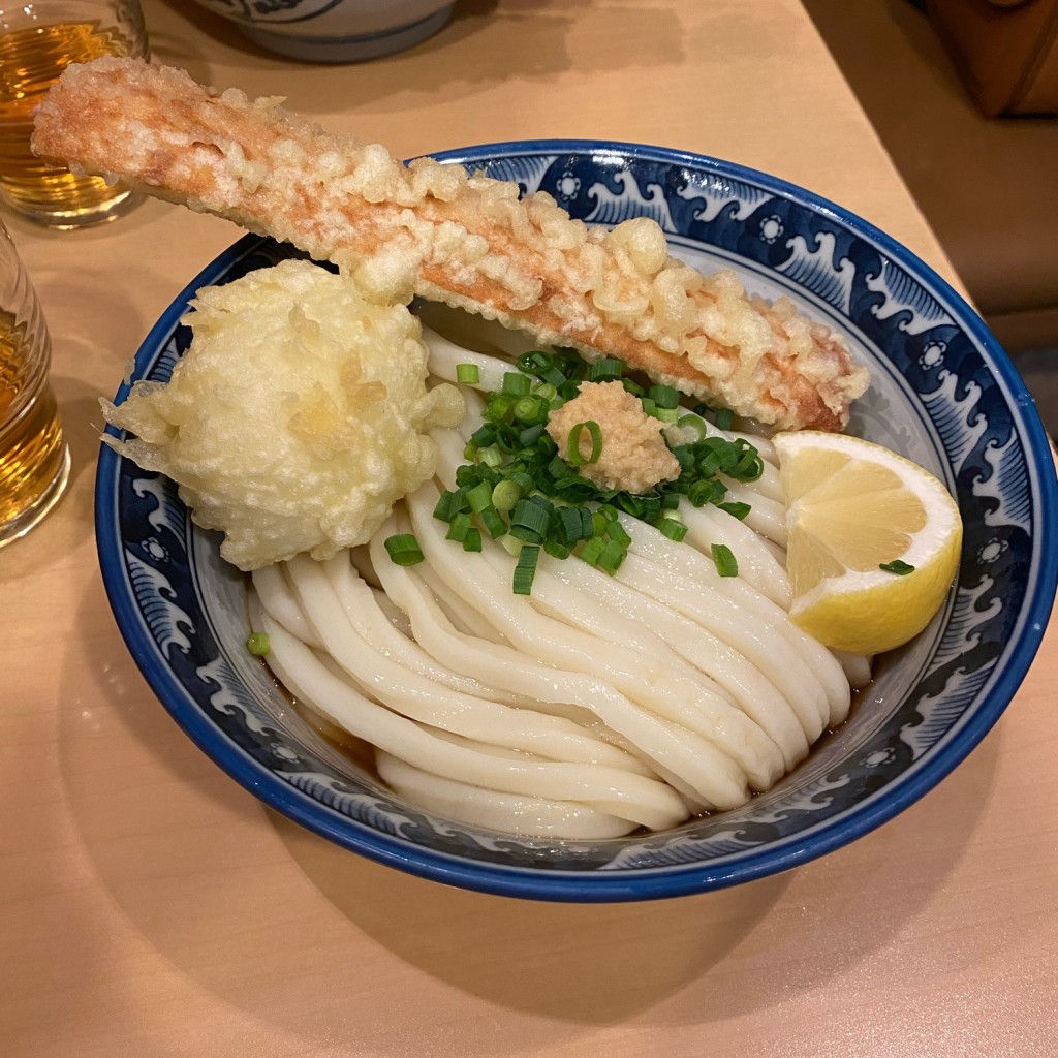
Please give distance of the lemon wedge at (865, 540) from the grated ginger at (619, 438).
5.7 cm.
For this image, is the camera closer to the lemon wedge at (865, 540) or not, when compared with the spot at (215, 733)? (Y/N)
N.
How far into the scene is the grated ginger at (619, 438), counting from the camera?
30.9 cm.
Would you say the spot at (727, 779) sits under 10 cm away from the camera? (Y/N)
N.
